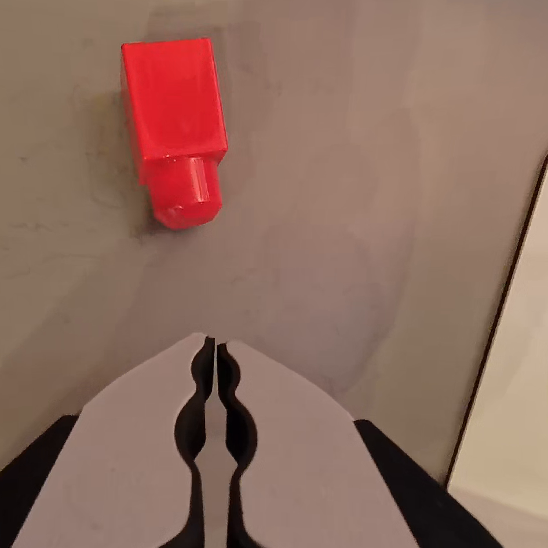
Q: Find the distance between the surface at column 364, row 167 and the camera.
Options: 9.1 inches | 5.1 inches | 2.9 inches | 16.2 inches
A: 9.1 inches
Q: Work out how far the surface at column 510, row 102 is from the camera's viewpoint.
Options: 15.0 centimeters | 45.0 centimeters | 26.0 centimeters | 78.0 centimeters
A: 26.0 centimeters
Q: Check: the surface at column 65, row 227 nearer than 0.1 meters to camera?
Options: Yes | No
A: No
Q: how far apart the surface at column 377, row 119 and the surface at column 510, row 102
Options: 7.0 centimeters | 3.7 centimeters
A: 7.0 centimeters
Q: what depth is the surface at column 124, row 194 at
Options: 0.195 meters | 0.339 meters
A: 0.195 meters
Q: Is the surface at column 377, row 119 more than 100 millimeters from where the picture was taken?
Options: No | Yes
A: Yes
